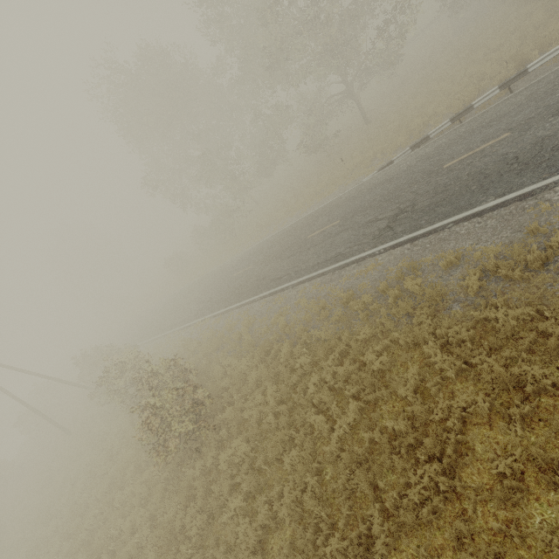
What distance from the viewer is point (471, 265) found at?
790cm

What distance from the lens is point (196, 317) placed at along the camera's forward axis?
20.9m

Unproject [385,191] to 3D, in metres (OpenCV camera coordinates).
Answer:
(5.21, -4.31, 13.72)

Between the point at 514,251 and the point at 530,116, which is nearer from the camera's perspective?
the point at 514,251

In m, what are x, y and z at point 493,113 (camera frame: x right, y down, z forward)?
(9.16, -7.07, 11.95)

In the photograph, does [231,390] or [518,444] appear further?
[231,390]

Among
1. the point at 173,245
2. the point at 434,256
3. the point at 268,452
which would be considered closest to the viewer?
the point at 268,452

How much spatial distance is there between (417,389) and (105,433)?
19.2 m

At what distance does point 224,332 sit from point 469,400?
1260 cm

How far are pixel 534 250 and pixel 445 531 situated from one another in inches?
248

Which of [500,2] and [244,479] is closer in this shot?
[244,479]

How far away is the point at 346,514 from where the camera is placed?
5863 millimetres

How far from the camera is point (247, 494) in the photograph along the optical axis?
7.88 metres

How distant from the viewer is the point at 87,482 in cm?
1493

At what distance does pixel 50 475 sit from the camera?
18766 mm

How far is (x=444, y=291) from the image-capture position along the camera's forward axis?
296 inches

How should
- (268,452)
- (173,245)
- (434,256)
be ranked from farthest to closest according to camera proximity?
1. (173,245)
2. (434,256)
3. (268,452)

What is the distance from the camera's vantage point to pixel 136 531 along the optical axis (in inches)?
390

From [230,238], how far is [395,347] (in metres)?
25.1

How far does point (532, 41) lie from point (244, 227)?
24.0 metres

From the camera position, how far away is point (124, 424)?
16.5 metres

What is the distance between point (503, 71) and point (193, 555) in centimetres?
2285
